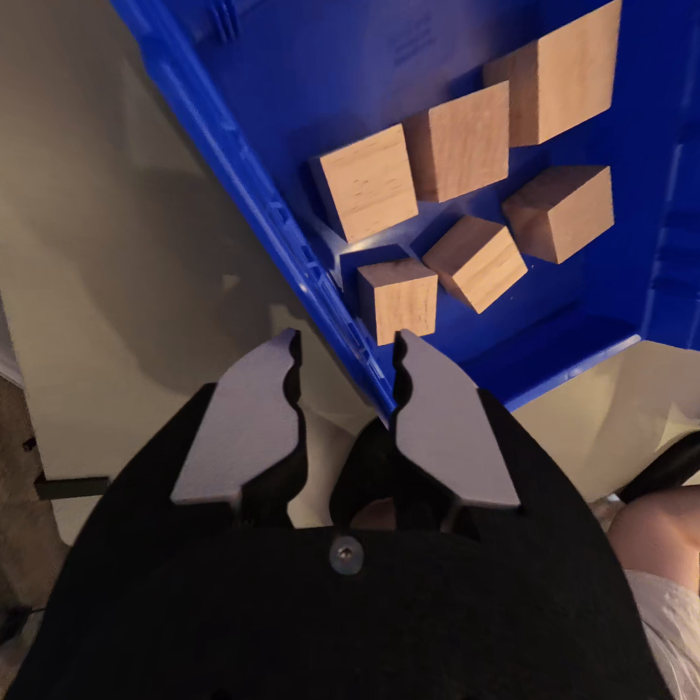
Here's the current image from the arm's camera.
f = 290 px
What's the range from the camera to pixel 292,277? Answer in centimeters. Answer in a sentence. In this image, the depth of pixel 292,277 is roughly 9.3 cm.
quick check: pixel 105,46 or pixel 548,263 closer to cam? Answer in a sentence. Pixel 105,46 and pixel 548,263 differ in depth, and the closer of them is pixel 105,46.
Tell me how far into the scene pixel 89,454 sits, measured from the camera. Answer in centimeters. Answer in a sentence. Seen from the camera, pixel 89,454 lies at a depth of 21.7 cm.
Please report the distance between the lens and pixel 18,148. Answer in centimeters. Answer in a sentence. Pixel 18,148 has a depth from the camera of 12.8 cm.
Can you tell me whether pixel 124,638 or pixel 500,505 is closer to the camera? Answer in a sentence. Of pixel 124,638 and pixel 500,505, the shallower in depth is pixel 124,638.
